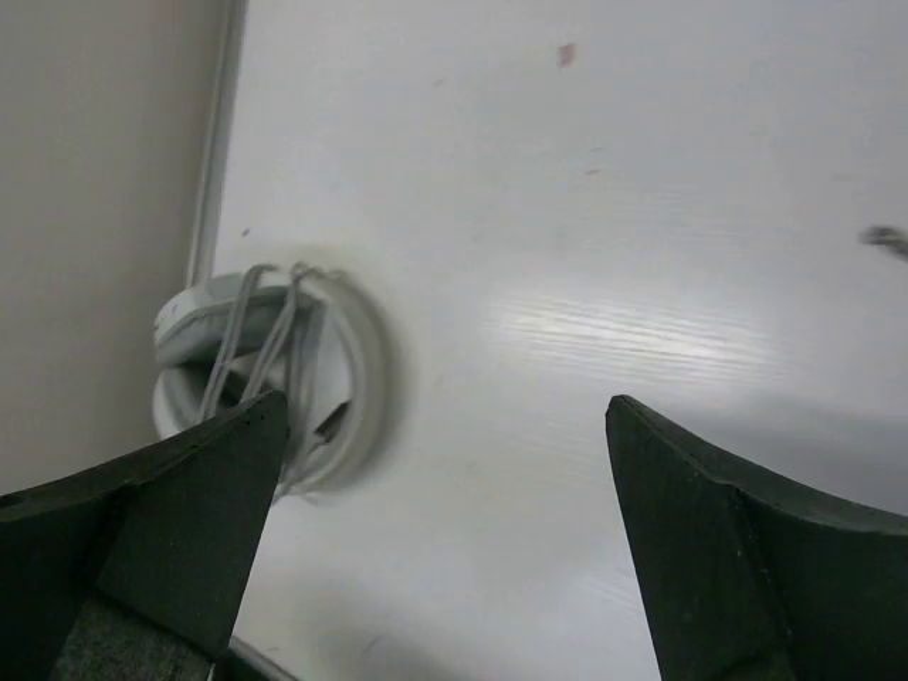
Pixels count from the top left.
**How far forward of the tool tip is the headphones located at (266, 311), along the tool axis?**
8.4 in

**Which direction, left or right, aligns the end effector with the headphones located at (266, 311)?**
Left

